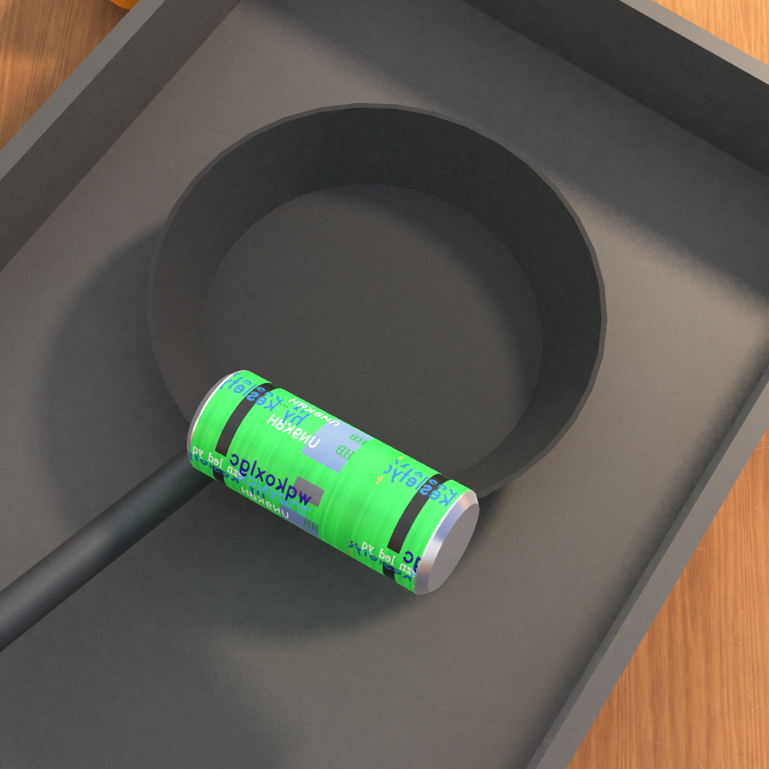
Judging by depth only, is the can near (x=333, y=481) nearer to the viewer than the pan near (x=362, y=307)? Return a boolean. True
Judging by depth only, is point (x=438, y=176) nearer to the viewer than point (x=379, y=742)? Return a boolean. False
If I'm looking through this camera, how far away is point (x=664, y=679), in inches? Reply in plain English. I'd say 30.0 inches.
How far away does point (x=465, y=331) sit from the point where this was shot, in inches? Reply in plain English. Point (x=465, y=331) sits about 32.4 inches away.
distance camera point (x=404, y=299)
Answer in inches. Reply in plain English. Approximately 32.6 inches.
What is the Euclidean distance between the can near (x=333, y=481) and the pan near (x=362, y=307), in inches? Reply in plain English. It's about 6.9 inches.
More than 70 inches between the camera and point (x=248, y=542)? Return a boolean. False
